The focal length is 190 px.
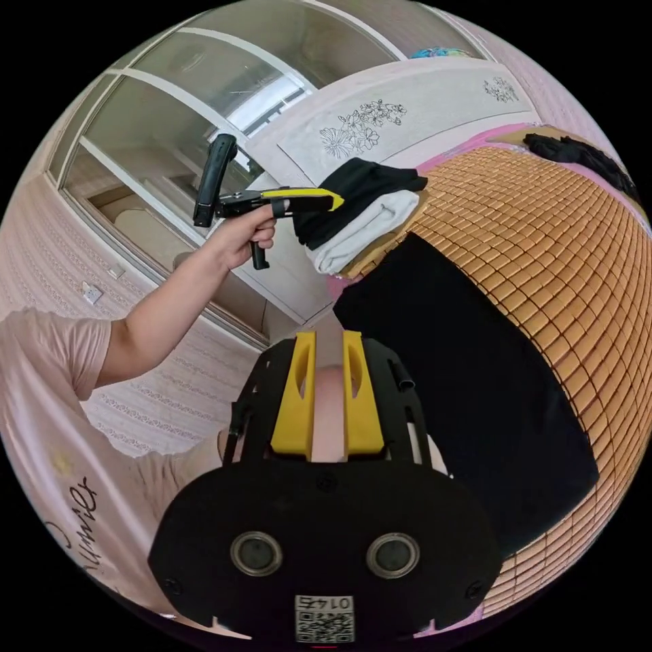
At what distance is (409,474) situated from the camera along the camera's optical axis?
0.04m

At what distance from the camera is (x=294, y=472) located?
0.05 m

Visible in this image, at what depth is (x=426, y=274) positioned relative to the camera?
334 mm

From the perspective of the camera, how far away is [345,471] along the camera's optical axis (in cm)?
4.6

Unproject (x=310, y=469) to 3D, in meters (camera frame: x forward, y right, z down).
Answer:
(0.047, -0.005, 0.040)

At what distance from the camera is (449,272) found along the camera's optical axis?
302mm

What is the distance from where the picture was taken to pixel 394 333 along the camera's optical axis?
326 millimetres

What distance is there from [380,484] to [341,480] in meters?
0.01

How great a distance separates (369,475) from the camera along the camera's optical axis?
45 mm

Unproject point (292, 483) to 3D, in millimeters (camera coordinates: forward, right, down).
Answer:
(43, -10, 42)

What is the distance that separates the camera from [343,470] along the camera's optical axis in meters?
0.05

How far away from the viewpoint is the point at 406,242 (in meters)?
0.41

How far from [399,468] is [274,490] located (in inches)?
1.44

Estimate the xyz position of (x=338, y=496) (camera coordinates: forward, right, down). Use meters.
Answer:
(0.040, 0.003, 0.044)
